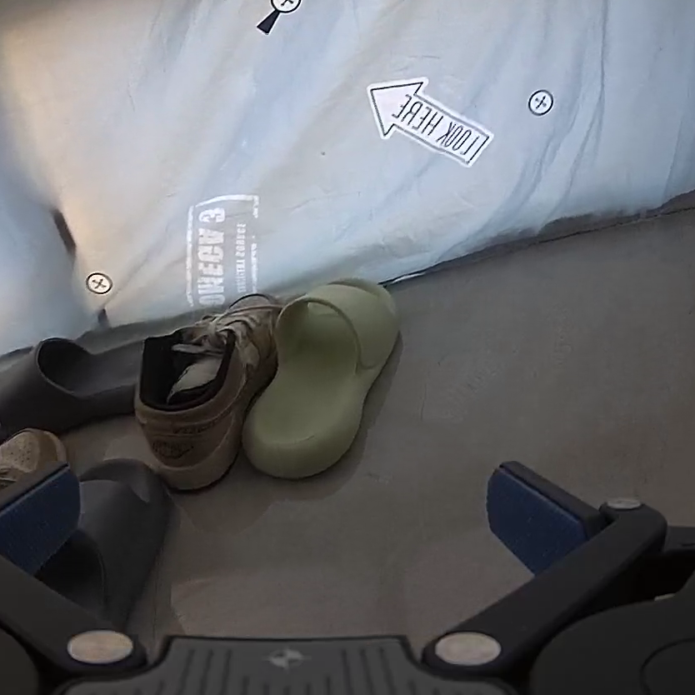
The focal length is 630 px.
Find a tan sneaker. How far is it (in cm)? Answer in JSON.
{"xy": [203, 374], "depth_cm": 55.6}
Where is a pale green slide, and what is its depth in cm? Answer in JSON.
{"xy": [337, 332], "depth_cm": 59.6}
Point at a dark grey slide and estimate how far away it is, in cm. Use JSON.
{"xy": [65, 385], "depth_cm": 65.3}
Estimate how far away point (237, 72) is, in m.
0.60
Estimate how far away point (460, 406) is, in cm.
55.8
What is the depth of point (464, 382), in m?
0.58
